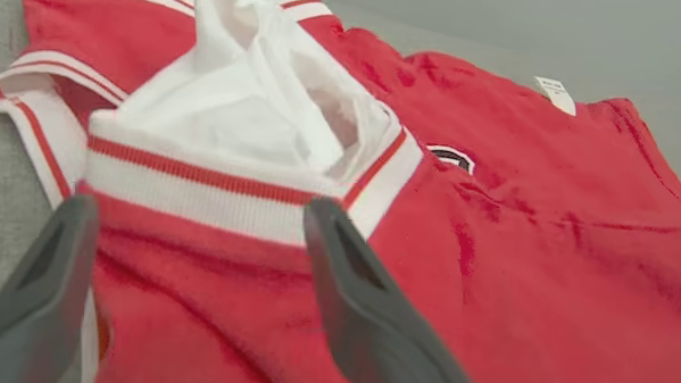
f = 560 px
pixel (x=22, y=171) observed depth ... 164 millimetres.
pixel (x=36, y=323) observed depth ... 69 millimetres.
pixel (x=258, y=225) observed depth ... 150 millimetres.
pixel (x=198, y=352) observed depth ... 138 millimetres.
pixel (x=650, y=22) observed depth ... 931 millimetres.
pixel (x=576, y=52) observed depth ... 933 millimetres.
